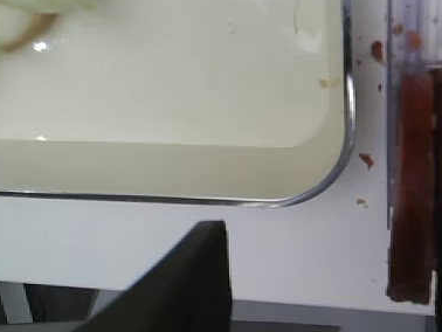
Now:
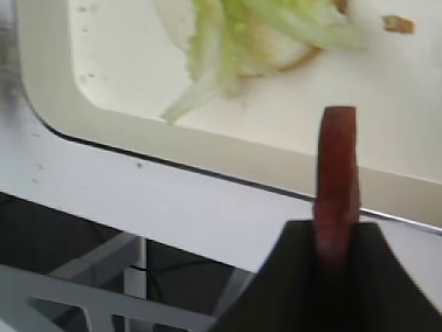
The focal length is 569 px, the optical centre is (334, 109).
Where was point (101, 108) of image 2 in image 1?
out of view
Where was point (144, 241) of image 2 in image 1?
hidden
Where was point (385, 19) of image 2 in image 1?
out of view
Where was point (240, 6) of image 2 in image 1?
out of view
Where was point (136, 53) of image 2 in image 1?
out of view
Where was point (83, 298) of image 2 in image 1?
out of view
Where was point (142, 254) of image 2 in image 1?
hidden
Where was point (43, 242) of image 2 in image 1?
out of view
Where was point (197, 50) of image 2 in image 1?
out of view
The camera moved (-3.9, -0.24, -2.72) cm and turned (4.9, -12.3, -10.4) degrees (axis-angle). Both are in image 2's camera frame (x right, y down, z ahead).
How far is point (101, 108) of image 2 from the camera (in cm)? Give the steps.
Match in image 1: out of view, so can't triangulate
Depth ~ 29.8 cm
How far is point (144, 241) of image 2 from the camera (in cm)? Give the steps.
Match in image 1: hidden, so can't triangulate
Depth ~ 131.7 cm
